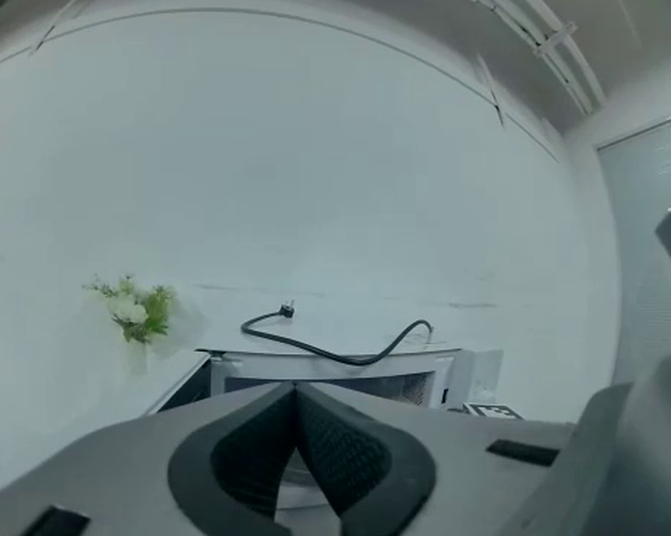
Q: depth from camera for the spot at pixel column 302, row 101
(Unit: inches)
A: Roughly 25.0 inches.
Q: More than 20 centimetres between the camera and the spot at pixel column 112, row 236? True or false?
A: true
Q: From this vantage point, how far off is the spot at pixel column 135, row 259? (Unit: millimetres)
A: That's 429 millimetres.
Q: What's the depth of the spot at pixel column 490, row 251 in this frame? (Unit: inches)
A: 33.9 inches, roughly.
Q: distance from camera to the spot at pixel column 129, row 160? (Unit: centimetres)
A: Approximately 43.4 centimetres.
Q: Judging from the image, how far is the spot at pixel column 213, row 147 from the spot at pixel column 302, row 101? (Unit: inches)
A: I'd say 13.4 inches.
